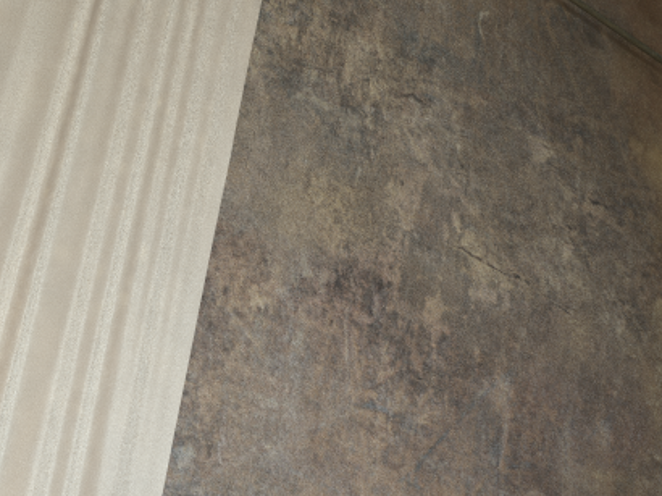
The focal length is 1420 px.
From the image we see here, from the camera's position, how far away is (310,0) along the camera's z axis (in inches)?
359

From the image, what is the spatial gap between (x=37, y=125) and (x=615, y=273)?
14.3 feet

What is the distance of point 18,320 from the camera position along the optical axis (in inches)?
269

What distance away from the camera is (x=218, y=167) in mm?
7965

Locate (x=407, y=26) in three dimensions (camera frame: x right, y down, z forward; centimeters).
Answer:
(52, -145, 957)

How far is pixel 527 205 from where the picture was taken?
9592mm

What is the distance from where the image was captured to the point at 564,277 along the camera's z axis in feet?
31.3

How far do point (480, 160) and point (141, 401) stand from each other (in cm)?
335

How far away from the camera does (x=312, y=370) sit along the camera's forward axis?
26.1 feet

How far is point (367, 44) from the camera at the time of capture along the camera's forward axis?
927 centimetres

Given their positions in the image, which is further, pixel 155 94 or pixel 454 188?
pixel 454 188

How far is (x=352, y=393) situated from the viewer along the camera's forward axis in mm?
8082

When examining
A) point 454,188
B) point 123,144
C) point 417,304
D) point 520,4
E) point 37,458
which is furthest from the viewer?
point 520,4

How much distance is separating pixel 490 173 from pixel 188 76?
2.37 metres

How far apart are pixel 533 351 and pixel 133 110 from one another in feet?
9.94

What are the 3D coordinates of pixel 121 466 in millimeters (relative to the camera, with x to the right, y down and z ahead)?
(-999, 1049, 6853)

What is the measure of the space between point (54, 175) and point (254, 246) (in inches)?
50.7

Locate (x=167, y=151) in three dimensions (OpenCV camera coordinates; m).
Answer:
(-0.86, -0.50, 7.77)

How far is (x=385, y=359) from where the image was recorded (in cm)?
832

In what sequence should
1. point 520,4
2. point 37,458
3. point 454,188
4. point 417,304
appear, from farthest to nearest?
point 520,4
point 454,188
point 417,304
point 37,458

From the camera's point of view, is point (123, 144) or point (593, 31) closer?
point (123, 144)

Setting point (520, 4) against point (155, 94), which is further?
point (520, 4)

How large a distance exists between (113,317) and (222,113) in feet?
4.95
